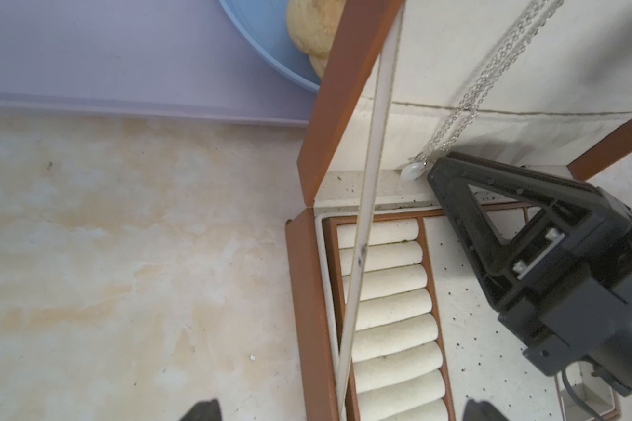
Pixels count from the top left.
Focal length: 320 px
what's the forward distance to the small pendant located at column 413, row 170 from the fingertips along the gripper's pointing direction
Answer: 12 cm
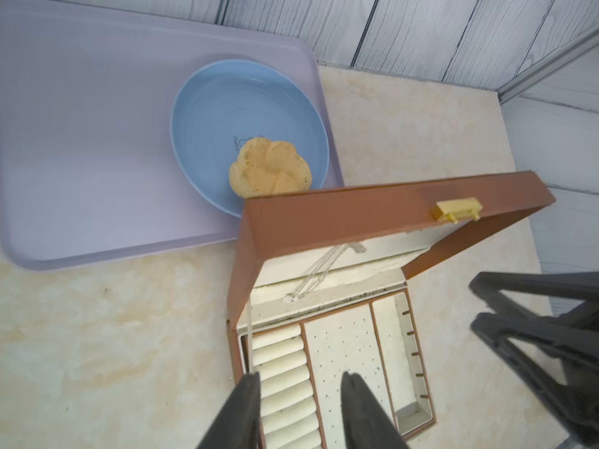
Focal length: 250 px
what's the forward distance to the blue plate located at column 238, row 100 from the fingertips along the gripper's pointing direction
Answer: 31 cm
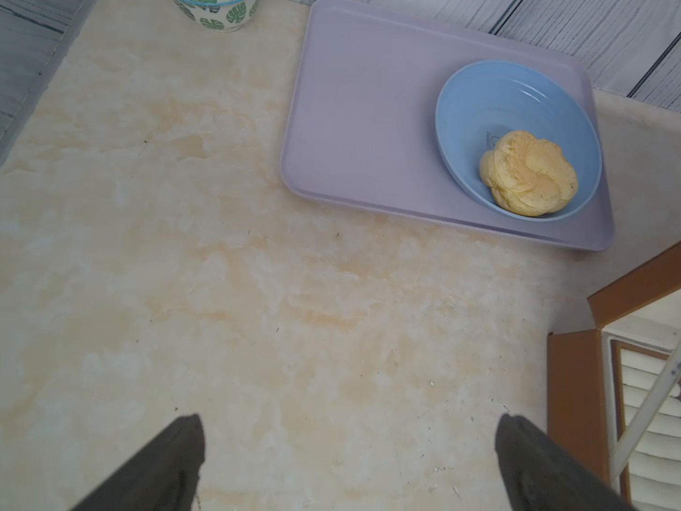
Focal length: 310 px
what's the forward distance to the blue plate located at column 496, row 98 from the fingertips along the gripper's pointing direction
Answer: 36 cm
